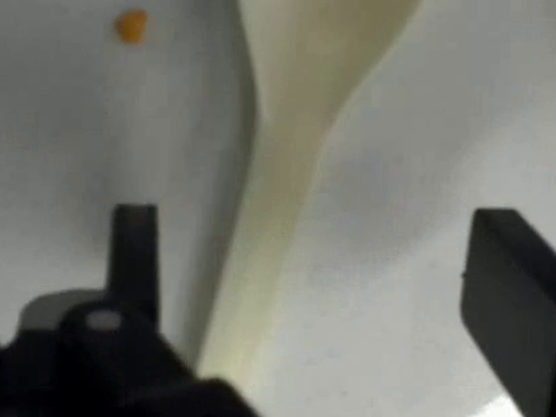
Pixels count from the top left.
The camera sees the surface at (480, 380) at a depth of 195 mm.
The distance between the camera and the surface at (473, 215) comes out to 177 mm.
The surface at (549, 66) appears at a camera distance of 187 mm.
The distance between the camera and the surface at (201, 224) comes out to 178 mm.
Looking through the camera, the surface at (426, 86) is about 183 mm away.
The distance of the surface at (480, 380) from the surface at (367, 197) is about 42 mm.
